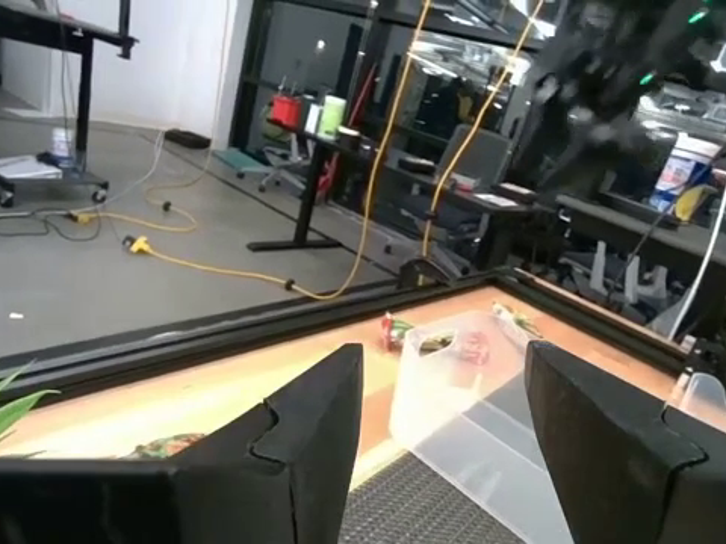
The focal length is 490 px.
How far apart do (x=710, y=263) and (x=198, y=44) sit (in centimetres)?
441.9

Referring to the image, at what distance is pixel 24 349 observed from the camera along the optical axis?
159.7 cm

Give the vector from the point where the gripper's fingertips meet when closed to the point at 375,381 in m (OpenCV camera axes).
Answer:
(-0.004, 0.080, 0.338)

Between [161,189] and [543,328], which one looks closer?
[543,328]

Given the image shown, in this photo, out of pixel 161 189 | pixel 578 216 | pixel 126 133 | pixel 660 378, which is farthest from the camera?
pixel 126 133

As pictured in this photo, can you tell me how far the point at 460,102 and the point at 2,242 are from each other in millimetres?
2898

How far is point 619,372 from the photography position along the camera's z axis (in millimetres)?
608

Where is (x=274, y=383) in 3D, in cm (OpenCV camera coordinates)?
(-7.2, 9.1, 40.4)

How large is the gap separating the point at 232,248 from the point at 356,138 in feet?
3.10

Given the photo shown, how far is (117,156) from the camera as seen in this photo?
3776 mm

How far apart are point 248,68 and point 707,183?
409.3 centimetres

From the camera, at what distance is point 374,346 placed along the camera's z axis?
506 mm

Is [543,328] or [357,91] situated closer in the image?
[543,328]

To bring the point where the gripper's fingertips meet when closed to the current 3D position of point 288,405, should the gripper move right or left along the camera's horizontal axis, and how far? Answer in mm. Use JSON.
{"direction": "left", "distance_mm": 27}

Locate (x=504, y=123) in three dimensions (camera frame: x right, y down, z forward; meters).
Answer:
(1.000, -1.049, 3.397)

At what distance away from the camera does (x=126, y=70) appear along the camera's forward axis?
13.564ft

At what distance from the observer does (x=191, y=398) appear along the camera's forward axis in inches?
14.18

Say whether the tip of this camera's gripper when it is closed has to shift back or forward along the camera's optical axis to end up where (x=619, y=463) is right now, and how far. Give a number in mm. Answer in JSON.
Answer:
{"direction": "back", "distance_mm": 43}

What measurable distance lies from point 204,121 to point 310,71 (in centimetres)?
117.2

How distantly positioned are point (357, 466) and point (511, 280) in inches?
21.66

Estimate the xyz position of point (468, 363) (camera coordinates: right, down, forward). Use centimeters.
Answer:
(10.2, 8.8, 46.6)

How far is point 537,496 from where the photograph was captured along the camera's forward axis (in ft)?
1.00

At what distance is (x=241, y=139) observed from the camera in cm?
463.7

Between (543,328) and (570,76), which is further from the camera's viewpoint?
(543,328)

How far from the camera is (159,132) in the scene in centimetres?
451.5

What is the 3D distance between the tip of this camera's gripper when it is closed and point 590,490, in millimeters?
42

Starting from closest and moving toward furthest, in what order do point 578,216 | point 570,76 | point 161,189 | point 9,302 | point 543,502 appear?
point 543,502, point 570,76, point 578,216, point 9,302, point 161,189
